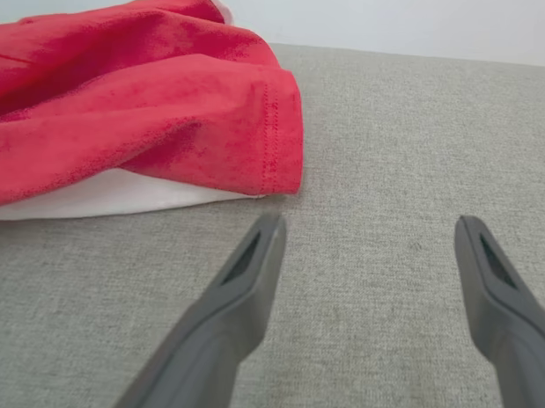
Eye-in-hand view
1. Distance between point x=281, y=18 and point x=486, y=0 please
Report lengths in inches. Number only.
12.1
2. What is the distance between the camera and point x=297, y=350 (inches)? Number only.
6.6
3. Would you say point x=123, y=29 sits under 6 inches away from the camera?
no
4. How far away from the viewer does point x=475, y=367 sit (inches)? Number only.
6.1
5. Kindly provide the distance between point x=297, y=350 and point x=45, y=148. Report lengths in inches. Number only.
5.1
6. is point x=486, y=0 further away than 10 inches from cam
yes
